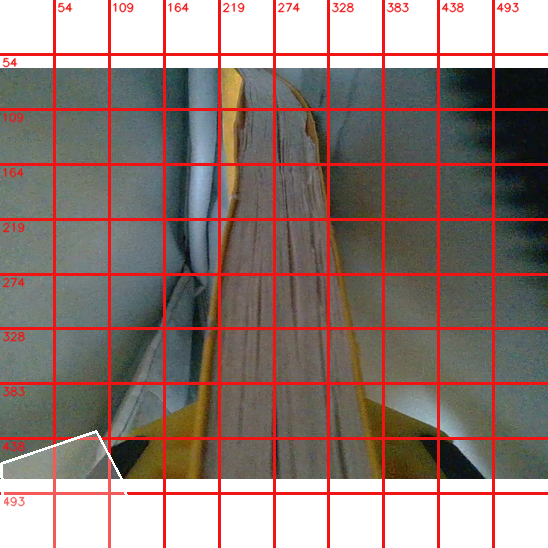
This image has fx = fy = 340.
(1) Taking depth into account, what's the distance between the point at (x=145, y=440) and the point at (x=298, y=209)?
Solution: ~0.063 m
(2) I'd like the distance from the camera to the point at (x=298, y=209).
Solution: ~0.089 m
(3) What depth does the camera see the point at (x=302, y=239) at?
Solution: ~0.083 m
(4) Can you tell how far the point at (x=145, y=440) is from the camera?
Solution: ~0.063 m
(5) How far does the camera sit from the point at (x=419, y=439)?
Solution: ~0.061 m
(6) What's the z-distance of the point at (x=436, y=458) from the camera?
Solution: ~0.056 m
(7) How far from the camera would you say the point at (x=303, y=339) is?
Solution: ~0.070 m
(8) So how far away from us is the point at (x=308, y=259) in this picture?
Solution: ~0.080 m
